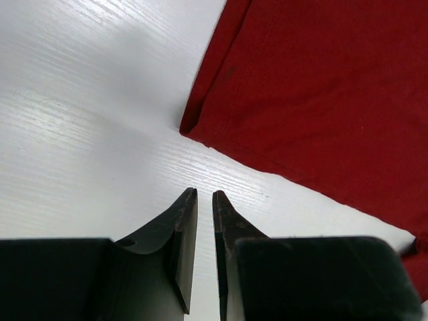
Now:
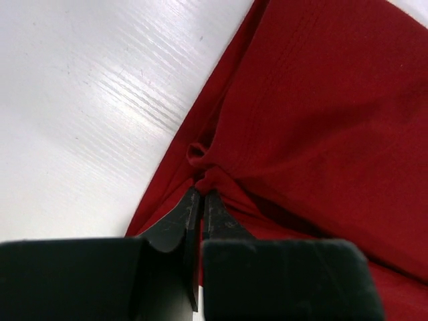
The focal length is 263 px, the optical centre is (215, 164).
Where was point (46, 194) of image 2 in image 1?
[62, 16]
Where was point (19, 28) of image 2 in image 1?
out of view
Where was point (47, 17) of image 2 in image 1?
out of view
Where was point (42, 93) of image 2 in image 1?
out of view
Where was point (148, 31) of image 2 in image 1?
out of view
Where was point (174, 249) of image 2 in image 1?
on the gripper
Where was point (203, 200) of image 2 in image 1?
on the gripper
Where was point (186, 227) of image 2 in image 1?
on the gripper
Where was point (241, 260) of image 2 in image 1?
on the gripper
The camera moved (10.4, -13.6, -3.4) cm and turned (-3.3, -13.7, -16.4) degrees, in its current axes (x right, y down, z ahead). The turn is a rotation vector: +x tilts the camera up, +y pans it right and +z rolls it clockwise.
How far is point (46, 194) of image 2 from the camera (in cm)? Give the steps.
Same point in image 1: (62, 16)
Lens distortion: small
Corrected for the turn = (62, 16) rotated by (3.3, 13.7, 16.4) degrees = (178, -18)
Disparity in y = -18 - 194 = -212 px
Pixels from centre = -18 - 164 = -182 px
Depth = (focal length * move down - pixels from centre * move ahead) / disparity = (263 * (-13.6) - (-182) * (-3.4)) / (-212) = (-3576.8 - 618.8) / (-212) = -4195.6 / (-212) = 19.8 cm
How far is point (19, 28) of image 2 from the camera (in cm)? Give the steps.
Same point in image 1: out of view, so can't triangulate
Depth by eye ~ 14.0 cm
